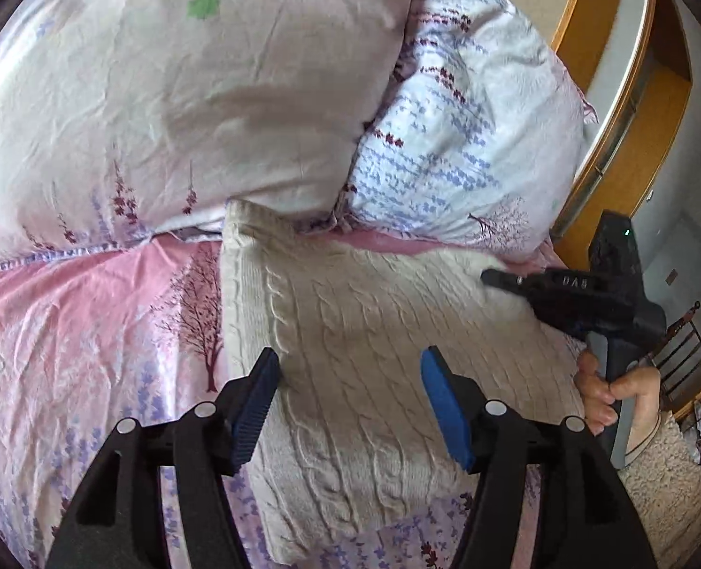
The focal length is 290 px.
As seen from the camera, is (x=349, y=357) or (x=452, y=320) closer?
(x=349, y=357)

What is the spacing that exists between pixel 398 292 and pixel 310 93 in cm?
17.0

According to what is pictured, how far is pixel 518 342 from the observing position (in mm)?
204

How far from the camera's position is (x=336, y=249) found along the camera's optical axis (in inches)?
9.85

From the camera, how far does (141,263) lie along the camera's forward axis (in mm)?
198

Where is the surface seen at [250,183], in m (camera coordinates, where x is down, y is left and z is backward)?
(-0.080, 0.080, -0.209)

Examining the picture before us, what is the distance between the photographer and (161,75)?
0.376ft

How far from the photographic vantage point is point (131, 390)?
13.7 cm

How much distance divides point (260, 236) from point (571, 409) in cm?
28.1

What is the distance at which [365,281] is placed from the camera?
21.0 centimetres

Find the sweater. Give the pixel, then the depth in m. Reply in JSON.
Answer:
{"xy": [377, 351], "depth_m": 0.160}

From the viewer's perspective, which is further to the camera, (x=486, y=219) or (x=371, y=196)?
(x=486, y=219)

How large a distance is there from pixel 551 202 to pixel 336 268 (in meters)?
0.353

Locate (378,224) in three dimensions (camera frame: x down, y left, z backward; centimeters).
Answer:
(-6.8, -3.2, -32.3)

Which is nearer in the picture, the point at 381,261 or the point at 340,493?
the point at 340,493

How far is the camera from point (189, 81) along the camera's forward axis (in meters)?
0.128

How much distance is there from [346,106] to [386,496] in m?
0.280

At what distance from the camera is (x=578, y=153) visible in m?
0.332
